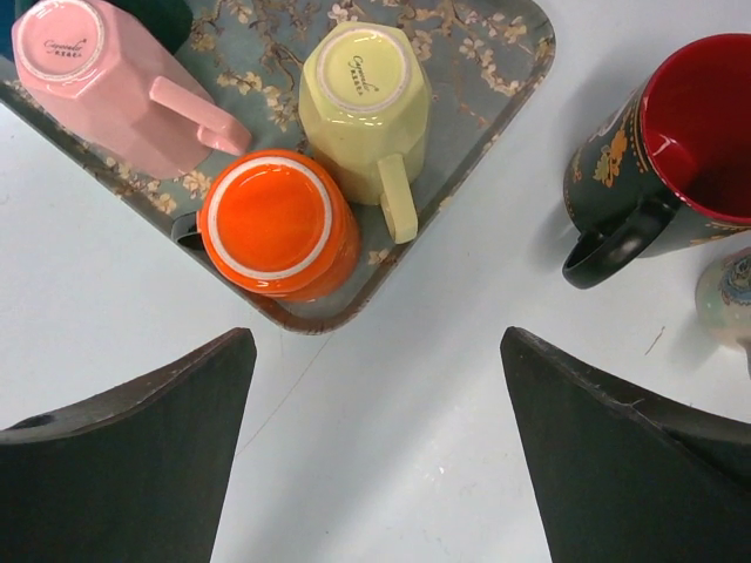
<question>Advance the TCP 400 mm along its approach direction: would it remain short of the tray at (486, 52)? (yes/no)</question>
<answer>No.</answer>
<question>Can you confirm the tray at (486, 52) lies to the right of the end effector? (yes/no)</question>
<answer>Yes.</answer>
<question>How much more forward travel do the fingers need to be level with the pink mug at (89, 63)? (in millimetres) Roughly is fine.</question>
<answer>160 mm.</answer>
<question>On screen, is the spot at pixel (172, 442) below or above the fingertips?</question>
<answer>Below.</answer>
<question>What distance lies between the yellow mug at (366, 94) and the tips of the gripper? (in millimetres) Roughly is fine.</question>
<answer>143 mm.</answer>
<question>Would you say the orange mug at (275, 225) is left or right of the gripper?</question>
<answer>Left.</answer>
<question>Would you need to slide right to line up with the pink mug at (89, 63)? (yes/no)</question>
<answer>No.</answer>
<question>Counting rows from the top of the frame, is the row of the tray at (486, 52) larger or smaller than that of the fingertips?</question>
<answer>Smaller.</answer>
